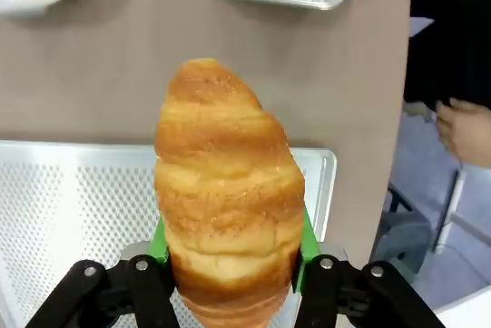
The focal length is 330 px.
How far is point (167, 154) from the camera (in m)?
0.105
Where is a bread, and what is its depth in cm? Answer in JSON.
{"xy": [229, 183], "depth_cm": 9.8}
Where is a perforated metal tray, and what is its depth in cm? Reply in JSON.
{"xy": [52, 205], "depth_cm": 30.0}
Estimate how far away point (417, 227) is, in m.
0.979
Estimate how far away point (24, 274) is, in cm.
31.0
